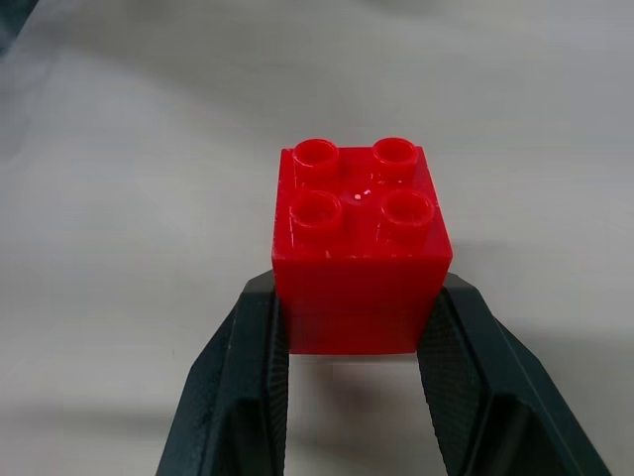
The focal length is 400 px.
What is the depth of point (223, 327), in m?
0.071
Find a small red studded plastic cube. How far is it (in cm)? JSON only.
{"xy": [362, 248], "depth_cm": 6.9}
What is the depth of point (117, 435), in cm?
9.0
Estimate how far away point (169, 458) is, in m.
0.054
